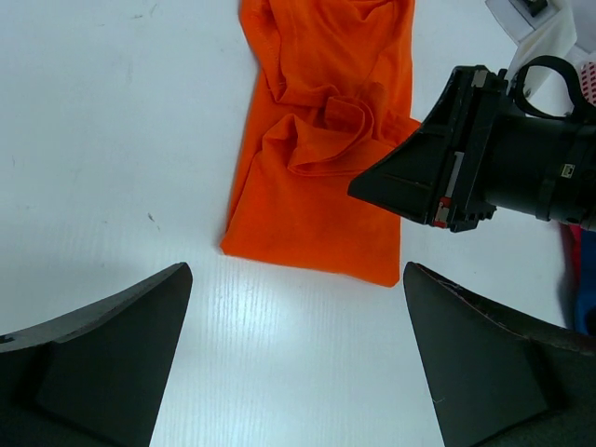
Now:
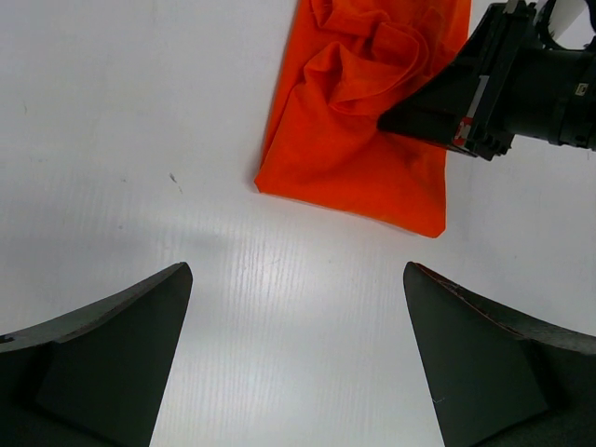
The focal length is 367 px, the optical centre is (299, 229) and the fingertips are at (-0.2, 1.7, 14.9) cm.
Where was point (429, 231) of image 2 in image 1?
[385, 281]
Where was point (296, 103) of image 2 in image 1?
[258, 170]
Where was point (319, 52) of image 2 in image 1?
[277, 123]
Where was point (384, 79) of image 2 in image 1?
[336, 144]
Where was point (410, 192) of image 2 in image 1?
[366, 248]
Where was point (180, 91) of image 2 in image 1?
[155, 143]
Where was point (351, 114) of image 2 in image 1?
[308, 176]
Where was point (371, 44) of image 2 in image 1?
[323, 114]
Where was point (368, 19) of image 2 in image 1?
[319, 92]
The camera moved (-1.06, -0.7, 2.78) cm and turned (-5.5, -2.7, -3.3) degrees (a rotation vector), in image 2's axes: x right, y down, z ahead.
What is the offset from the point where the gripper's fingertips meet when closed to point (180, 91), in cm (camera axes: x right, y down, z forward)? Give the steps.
Match in image 1: (155, 143)
Lens distortion: small
Corrected for the turn = (155, 143) rotated by (5.5, 2.7, 3.3) degrees = (177, 99)
Disparity in y = 99 - 91 = 8 px, too small to triangulate
Depth by eye: about 27.3 cm
Right of the camera: about -9.0 cm
Down from the camera: about -10.3 cm
Offset = (right, down, depth) - fingertips = (-9.0, -10.3, 27.3) - (-0.2, 1.7, 14.9) = (-8.8, -12.0, 12.4) cm
Between the fingers? no
